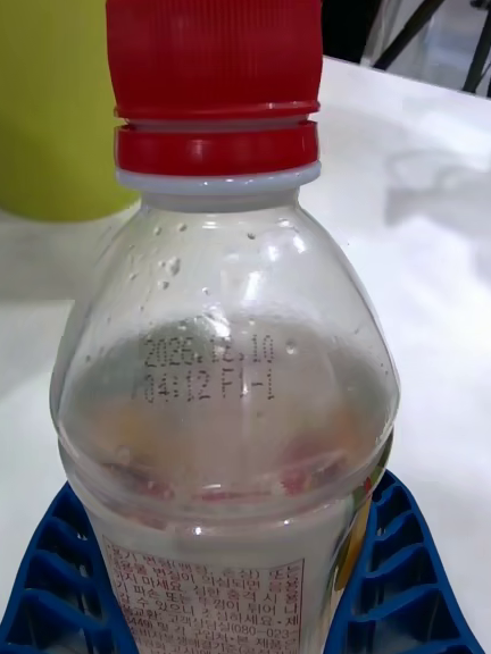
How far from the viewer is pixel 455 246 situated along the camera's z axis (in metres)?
0.43

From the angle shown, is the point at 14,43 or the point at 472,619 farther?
the point at 14,43

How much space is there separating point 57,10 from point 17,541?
0.29 meters

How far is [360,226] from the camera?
43.2 centimetres

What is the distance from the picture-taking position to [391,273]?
0.39 meters

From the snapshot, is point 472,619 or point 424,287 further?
point 424,287

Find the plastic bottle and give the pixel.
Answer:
(227, 409)

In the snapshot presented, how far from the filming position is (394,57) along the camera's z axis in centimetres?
120.4

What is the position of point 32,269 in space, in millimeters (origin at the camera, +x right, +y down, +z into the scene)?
(-165, -44, 340)

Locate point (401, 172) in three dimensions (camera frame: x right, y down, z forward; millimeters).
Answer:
(180, -179, 513)

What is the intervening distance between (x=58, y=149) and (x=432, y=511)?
1.146 ft

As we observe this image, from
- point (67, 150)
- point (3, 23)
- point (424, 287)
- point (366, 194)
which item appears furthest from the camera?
point (366, 194)

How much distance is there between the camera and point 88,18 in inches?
10.27

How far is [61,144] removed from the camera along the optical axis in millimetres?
321

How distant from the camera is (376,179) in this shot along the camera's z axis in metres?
0.49

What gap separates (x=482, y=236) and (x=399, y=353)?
201 millimetres

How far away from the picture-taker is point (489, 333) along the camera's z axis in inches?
14.28
